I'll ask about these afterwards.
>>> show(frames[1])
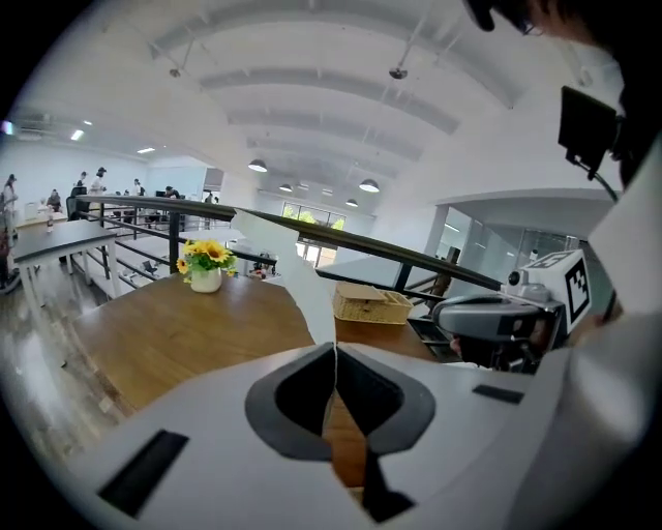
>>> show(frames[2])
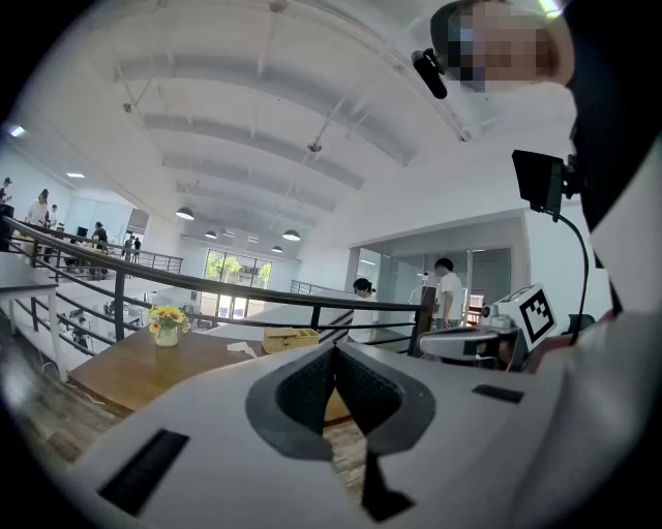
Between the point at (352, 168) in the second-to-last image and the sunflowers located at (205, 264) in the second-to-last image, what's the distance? 5.90 metres
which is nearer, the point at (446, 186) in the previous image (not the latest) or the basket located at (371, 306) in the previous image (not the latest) the basket located at (371, 306) in the previous image (not the latest)
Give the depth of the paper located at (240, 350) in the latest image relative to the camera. 0.65 metres
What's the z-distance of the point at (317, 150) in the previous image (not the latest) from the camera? 4.41 metres
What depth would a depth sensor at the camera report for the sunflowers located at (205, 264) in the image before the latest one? 0.42 metres
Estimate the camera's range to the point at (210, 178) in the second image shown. 3.60 metres
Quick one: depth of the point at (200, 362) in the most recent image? 0.45 metres
